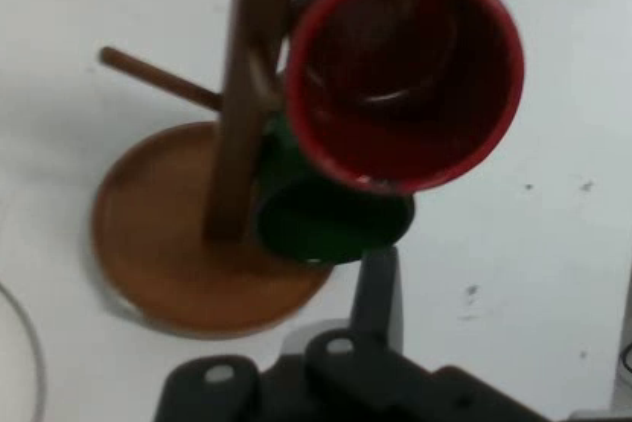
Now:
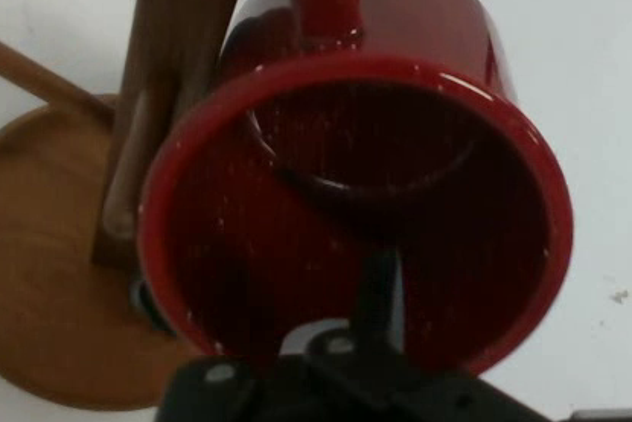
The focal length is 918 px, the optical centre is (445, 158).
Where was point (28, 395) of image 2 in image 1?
[186, 339]
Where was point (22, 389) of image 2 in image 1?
[181, 335]
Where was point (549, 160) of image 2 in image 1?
[497, 1]
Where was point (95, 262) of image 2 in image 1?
[205, 239]
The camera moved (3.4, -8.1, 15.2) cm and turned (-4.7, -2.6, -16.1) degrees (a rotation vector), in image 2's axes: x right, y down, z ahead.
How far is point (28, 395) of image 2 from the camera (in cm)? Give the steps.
Match in image 1: (186, 339)
Lens distortion: small
Without the rotation = (186, 339) rotated by (4.7, 2.6, 16.1) degrees = (204, 190)
Shift in y = 190 - 395 = -205 px
Pixels from centre = 190 - 158 = 32 px
Depth = (focal length * move down - pixels from centre * move ahead) / shift = (918 * (-8.1) - 32 * 15.2) / (-205) = (-7435.8 - 486.4) / (-205) = -7922.2 / (-205) = 38.6 cm
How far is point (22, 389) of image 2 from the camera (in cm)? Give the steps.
Match in image 1: (181, 335)
Lens distortion: small
Without the rotation = (181, 335) rotated by (4.7, 2.6, 16.1) degrees = (200, 185)
Shift in y = 185 - 389 = -204 px
Pixels from centre = 185 - 158 = 27 px
Depth = (focal length * move down - pixels from centre * move ahead) / shift = (918 * (-8.1) - 27 * 15.2) / (-204) = (-7435.8 - 410.4) / (-204) = -7846.2 / (-204) = 38.5 cm
